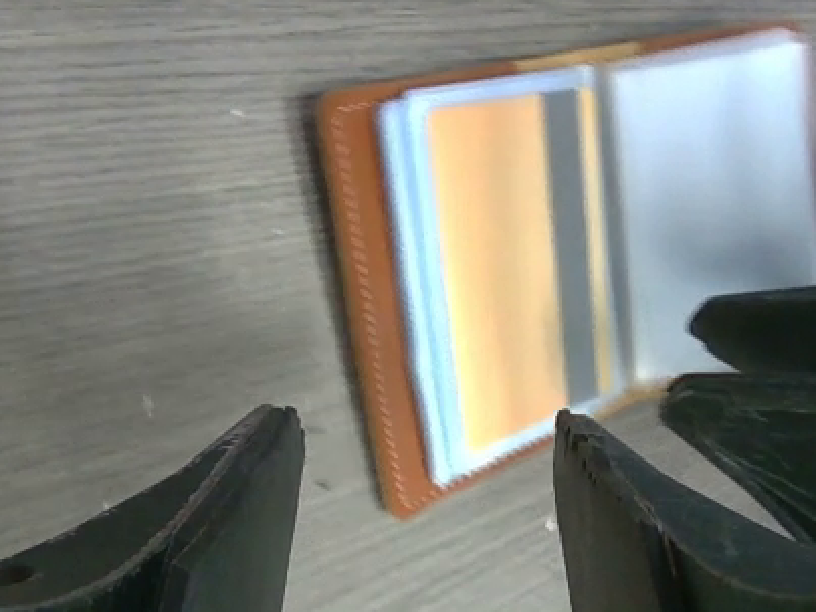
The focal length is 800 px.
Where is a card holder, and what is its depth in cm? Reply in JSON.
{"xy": [542, 213], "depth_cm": 20.1}
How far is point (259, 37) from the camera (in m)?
0.16
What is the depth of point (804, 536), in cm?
17.7
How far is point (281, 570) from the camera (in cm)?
13.2
